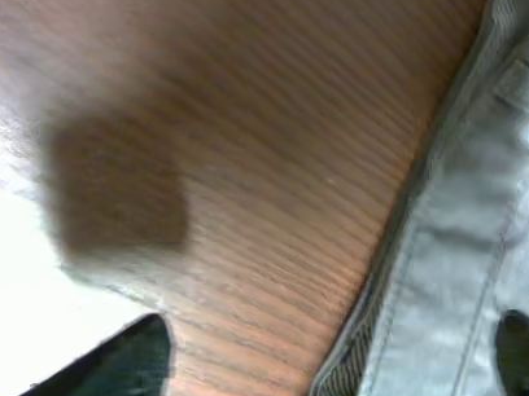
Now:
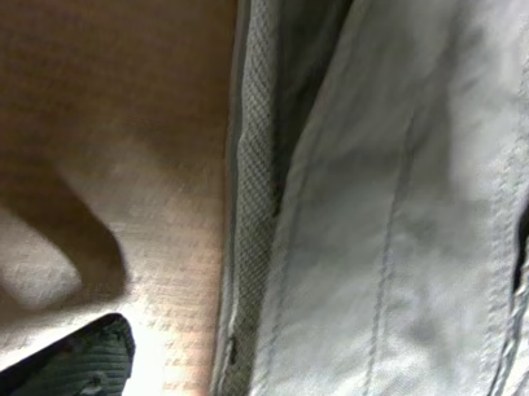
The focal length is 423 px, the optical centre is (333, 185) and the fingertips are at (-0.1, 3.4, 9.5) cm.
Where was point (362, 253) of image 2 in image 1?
[456, 312]
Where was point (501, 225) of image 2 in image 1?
out of view
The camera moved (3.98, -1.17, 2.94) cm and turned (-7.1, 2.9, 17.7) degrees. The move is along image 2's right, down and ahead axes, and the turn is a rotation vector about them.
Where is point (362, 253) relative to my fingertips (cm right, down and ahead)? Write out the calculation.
In image 1: (456, 312)
Lens distortion: small
Corrected for the turn = (456, 312) rotated by (7.1, -2.9, -17.7) degrees = (454, 218)
Shift in x = 454 - 362 = 92 px
Pixels from centre = 454 - 333 = 121 px
Depth = (focal length * move right - pixels from centre * move ahead) / shift = (423 * 3.98 - 121 * 2.94) / 92 = (1683.54 - 355.74) / 92 = 1327.8 / 92 = 14.4 cm
Right of the camera = (x - centre x) * depth / focal length = (362 - 333) * 14.4 / 423 = 1.0 cm
Down from the camera = (y - centre y) * depth / focal length = (253 - 185) * 14.4 / 423 = 2.3 cm
Offset = (right, down, depth) - fingertips = (1.0, 2.3, 14.4) - (-0.1, 3.4, 9.5) = (1.1, -1.1, 4.9) cm
Between the fingers? no
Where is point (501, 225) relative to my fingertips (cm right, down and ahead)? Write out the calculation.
In image 1: out of view, so can't triangulate
Depth by eye ~ 16.6 cm
Right of the camera = (x - centre x) * depth / focal length = (501 - 333) * 16.6 / 423 = 6.6 cm
Down from the camera = (y - centre y) * depth / focal length = (225 - 185) * 16.6 / 423 = 1.6 cm
Offset = (right, down, depth) - fingertips = (6.6, 1.6, 16.6) - (-0.1, 3.4, 9.5) = (6.7, -1.8, 7.1) cm
Between the fingers? no
